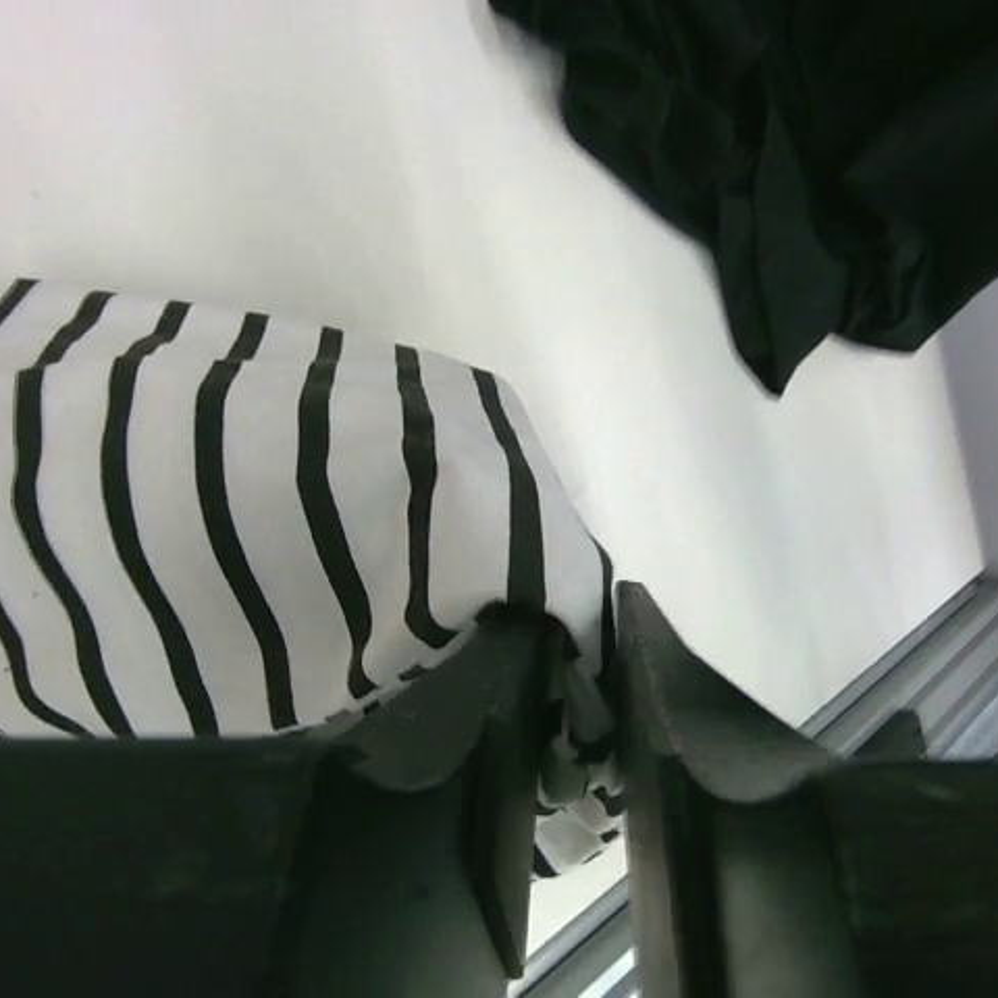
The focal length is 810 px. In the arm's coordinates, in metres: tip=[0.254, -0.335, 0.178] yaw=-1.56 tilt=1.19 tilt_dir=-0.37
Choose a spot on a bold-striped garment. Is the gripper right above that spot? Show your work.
Bold-striped garment: at (184, 518)
Where the gripper would land: (577, 604)
Gap right in the image ≈ -0.046 m
Gap up in the image ≈ 0.020 m
Image right, in the arm's axes = (cos(yaw), sin(yaw)) = (cos(-1.56), sin(-1.56)) = (0.011, -1.000)
Image up, in the arm's axes = (-sin(yaw), cos(yaw)) = (1.000, 0.011)
Move = gap right * image right + gap up * image up = -0.046 * (0.011, -1.000) + 0.020 * (1.000, 0.011) = (0.019, 0.046) m
Goal = tip + move = (0.254, -0.335) + (0.019, 0.046) = (0.273, -0.289) m
Distance to move = sqrt(0.019^2 + 0.046^2) = 0.050 m
Lined up (within 0.02 m)? 0.050 >= 0.02, so no
